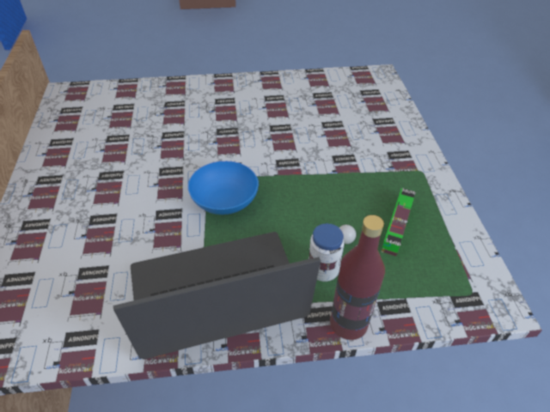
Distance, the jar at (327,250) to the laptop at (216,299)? approx 25.6 centimeters
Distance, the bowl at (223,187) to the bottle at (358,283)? approx 52.5 centimeters
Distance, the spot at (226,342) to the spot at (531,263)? approx 149.2 centimeters
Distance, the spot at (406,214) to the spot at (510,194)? approx 132.7 centimeters
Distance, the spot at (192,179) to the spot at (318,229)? approx 37.1 centimeters
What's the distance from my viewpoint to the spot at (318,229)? About 93.6 centimeters.
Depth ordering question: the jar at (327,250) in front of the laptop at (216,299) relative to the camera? No.
